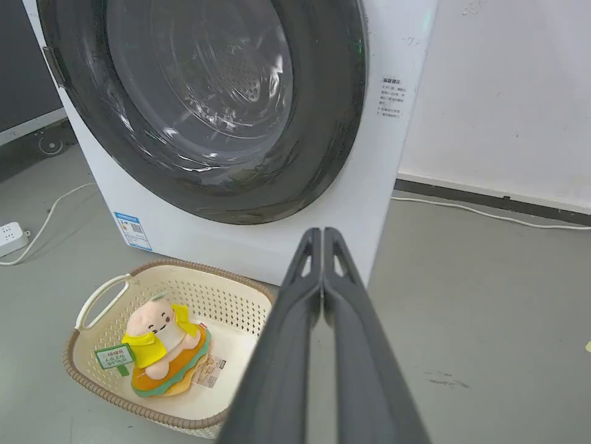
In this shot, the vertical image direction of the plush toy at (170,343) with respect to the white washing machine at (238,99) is down.
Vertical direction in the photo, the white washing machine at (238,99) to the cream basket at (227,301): down.
